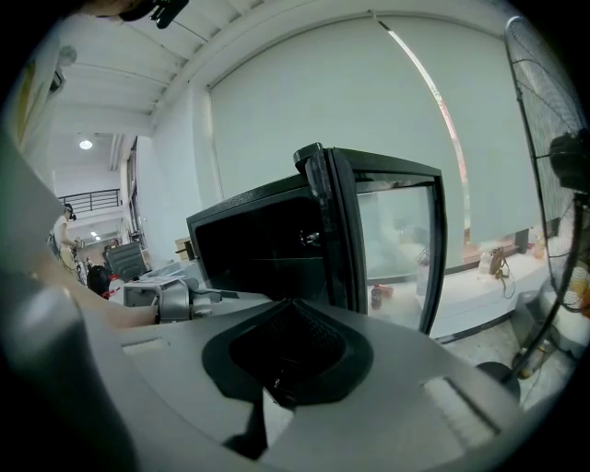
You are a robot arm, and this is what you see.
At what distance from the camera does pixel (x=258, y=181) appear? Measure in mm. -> 966 mm.
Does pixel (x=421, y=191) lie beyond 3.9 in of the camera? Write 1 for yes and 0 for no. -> 1
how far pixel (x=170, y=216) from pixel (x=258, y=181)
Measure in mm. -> 1161 mm.
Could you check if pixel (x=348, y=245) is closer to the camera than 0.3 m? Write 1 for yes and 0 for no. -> 1
